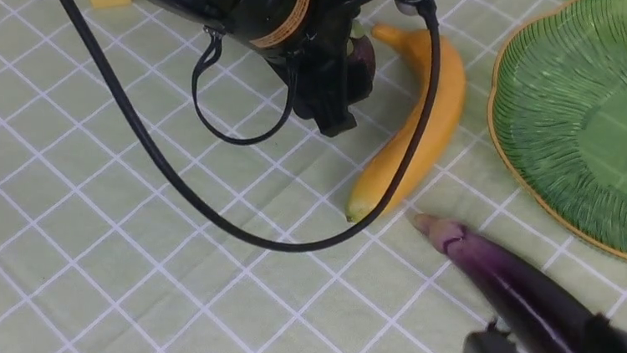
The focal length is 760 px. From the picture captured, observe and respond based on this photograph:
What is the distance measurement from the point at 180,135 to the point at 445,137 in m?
0.20

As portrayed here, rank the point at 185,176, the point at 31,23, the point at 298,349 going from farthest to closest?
the point at 31,23 > the point at 185,176 > the point at 298,349

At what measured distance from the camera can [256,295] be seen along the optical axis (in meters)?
0.50

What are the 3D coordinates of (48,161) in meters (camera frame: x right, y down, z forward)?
(-0.204, -0.012, 0.571)

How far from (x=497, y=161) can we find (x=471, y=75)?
80 mm

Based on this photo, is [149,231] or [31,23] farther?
[31,23]

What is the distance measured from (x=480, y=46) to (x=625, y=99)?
0.12 metres

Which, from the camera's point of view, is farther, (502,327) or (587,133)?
(587,133)

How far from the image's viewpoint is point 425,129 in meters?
0.54

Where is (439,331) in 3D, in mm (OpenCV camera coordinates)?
(80, 99, 490)

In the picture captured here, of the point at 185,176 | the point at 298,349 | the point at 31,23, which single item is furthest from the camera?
the point at 31,23

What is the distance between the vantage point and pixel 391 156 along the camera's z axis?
534 mm

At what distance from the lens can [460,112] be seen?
0.56m

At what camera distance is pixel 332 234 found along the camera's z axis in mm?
527

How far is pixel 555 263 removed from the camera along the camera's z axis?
520 mm

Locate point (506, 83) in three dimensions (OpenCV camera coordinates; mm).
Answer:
(141, -68, 576)

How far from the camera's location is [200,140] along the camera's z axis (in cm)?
57.6

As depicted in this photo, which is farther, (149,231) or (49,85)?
(49,85)

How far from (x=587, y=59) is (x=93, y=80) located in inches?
15.31

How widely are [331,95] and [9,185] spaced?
0.26m

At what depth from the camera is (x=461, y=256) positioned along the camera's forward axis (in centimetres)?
49.7

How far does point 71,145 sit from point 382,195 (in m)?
0.24

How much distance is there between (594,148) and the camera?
22.51 inches
